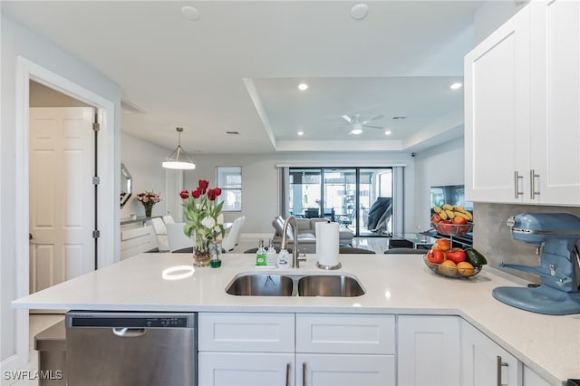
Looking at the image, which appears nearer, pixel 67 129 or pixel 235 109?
pixel 67 129

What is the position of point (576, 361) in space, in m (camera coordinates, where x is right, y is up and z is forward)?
(0.83, -0.48, 0.74)

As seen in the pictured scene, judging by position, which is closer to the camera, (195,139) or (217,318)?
(217,318)

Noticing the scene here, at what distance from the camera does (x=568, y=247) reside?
1036 mm

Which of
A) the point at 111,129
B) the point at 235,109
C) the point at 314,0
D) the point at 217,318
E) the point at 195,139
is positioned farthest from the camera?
the point at 195,139

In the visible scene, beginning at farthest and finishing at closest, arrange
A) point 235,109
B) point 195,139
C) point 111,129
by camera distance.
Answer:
point 195,139 > point 235,109 > point 111,129

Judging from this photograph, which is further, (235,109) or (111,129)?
(235,109)

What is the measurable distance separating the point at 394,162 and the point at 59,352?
738 cm

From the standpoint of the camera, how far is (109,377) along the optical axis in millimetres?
1164

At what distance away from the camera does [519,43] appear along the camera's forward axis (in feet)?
3.67

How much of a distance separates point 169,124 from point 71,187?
2.01 m

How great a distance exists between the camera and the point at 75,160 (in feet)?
8.93

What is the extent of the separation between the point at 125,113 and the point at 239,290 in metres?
3.57

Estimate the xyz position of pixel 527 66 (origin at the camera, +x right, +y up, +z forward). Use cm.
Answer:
(100, 53, 108)

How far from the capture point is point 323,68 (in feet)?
8.17

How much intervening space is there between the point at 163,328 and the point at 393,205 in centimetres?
710

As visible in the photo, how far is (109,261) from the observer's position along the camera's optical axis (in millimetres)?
2742

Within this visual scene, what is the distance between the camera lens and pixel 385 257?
203 centimetres

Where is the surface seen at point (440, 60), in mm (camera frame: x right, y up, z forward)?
(1387, 1220, 2371)

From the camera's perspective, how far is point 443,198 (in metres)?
5.45

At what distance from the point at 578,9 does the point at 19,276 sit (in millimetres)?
3332

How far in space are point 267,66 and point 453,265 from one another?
2.21 metres

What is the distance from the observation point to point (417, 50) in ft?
7.22
